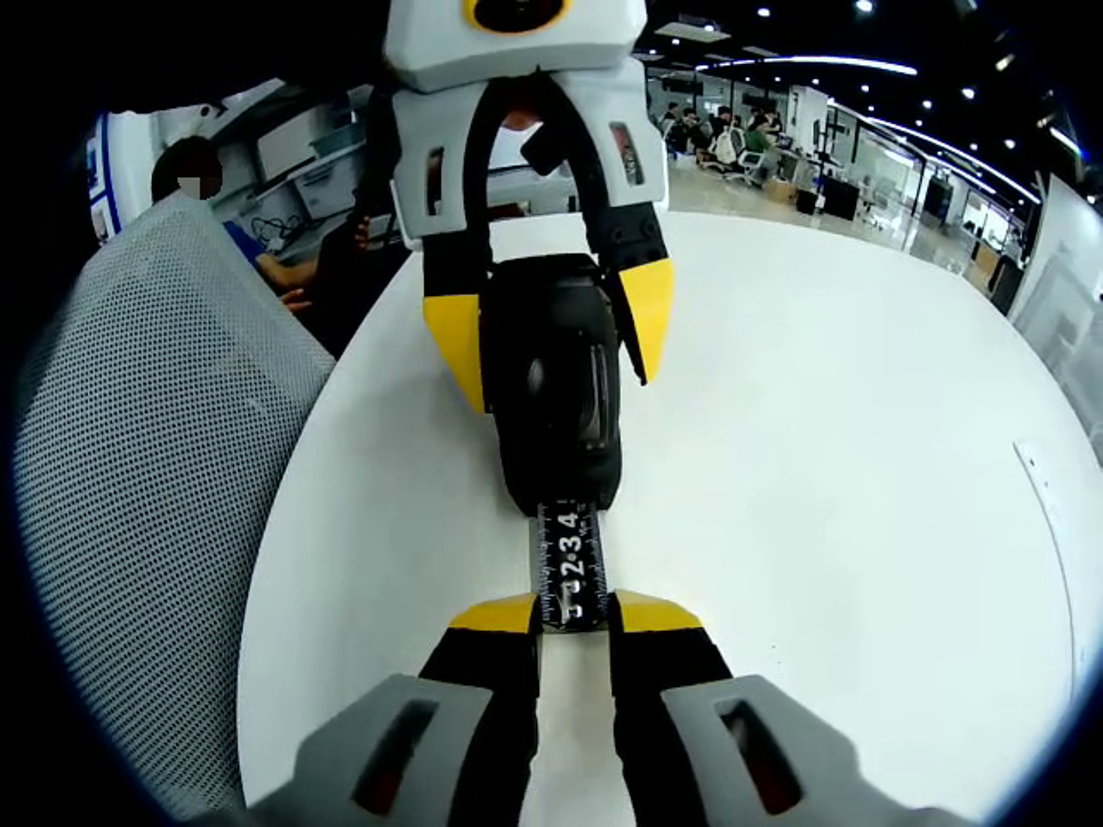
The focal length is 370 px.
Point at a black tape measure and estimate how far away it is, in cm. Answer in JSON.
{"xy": [573, 567], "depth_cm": 11.9}
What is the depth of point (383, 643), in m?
0.113
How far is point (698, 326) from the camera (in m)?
0.235
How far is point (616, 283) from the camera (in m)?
0.128
